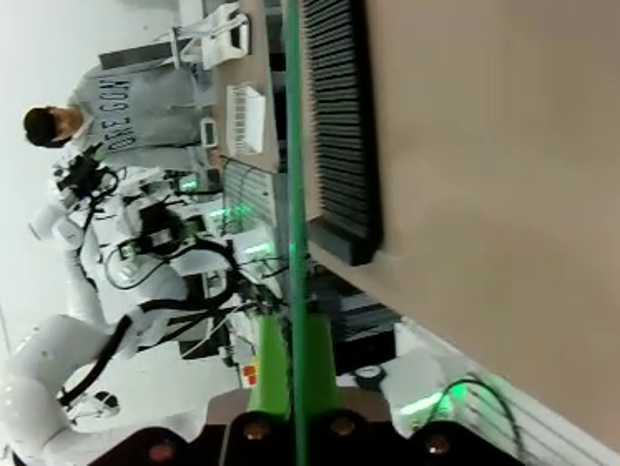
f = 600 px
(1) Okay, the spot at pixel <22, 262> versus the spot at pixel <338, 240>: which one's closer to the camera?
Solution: The spot at pixel <338, 240>
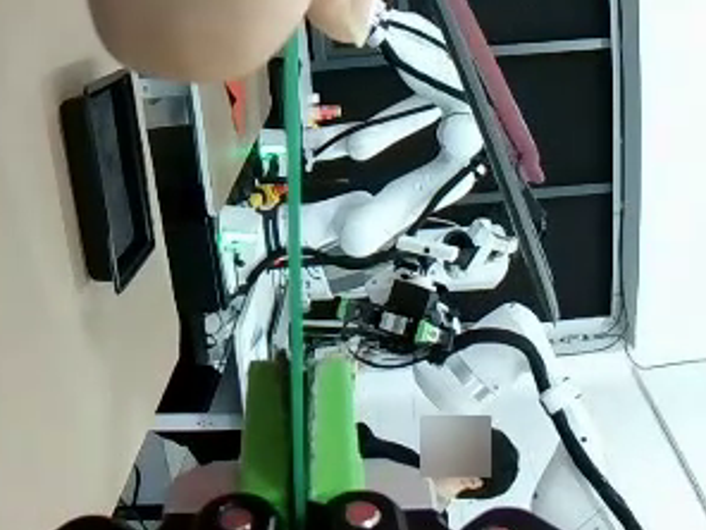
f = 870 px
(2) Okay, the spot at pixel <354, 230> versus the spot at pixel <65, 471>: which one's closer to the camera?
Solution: The spot at pixel <65, 471>
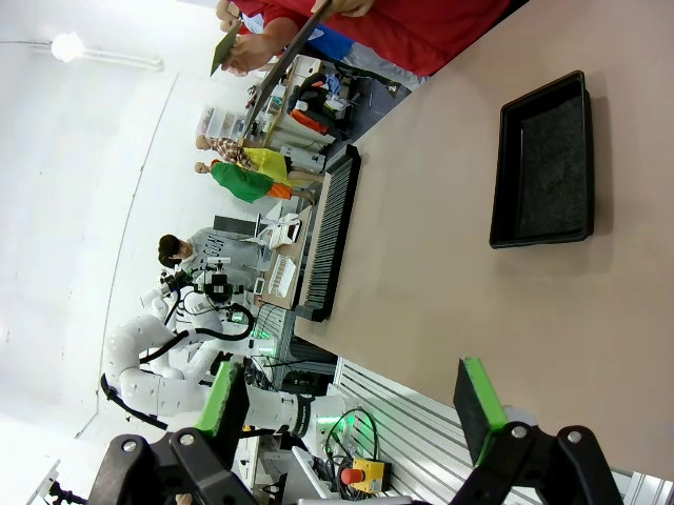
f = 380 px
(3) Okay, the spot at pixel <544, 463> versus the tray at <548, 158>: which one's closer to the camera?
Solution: The spot at pixel <544, 463>
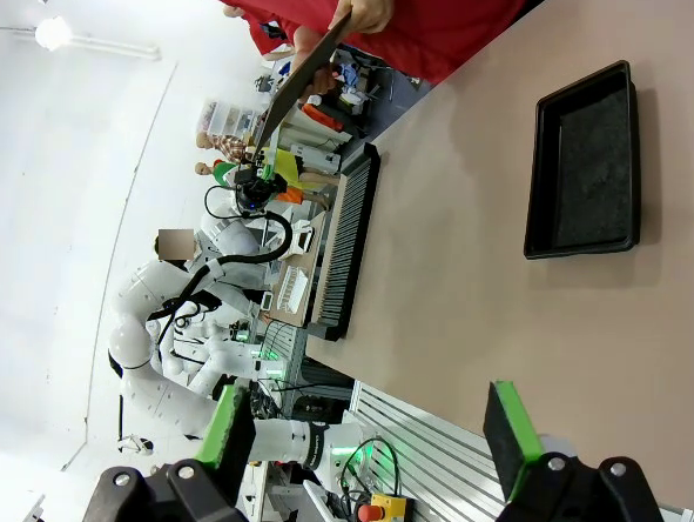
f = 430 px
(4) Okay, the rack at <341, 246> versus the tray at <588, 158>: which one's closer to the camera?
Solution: The tray
